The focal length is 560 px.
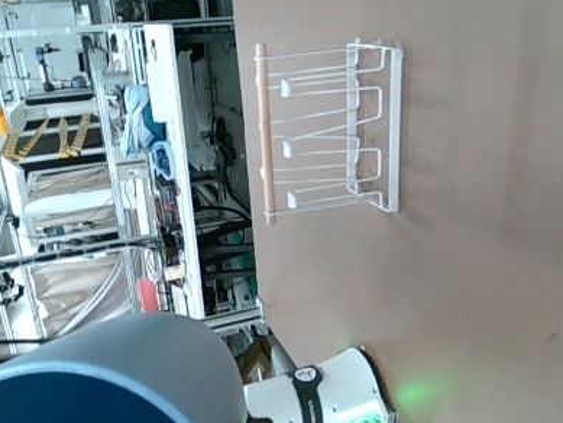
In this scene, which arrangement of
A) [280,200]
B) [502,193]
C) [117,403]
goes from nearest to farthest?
[117,403], [502,193], [280,200]

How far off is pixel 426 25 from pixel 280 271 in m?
0.85

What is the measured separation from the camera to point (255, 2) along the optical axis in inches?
50.63

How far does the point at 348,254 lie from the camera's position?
1.02 metres

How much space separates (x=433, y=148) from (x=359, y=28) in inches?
9.66

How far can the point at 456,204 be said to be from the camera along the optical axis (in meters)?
0.70

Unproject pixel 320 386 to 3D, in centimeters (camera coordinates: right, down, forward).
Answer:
(7.0, 31.2, 98.5)

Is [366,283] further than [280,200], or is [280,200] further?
[280,200]

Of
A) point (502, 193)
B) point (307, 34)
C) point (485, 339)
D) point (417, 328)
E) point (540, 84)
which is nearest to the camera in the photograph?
point (540, 84)

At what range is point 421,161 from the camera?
2.465 feet

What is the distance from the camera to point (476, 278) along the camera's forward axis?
0.68 meters

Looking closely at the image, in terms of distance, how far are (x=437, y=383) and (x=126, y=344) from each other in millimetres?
737

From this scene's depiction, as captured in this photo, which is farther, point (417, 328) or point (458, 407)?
point (417, 328)

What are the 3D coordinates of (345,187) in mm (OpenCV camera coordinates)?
(109, -40, 967)

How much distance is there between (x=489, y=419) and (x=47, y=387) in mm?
650

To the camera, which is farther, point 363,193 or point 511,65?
point 363,193

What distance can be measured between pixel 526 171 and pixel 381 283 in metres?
0.39

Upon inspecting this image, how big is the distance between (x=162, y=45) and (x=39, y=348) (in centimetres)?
262.8

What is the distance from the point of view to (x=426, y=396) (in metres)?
0.83

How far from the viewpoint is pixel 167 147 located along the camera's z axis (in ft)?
8.89

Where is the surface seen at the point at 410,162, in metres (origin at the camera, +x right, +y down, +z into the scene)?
(0.177, -0.066, 0.779)

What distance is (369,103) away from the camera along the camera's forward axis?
853 mm

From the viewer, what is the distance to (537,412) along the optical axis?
60.8 centimetres
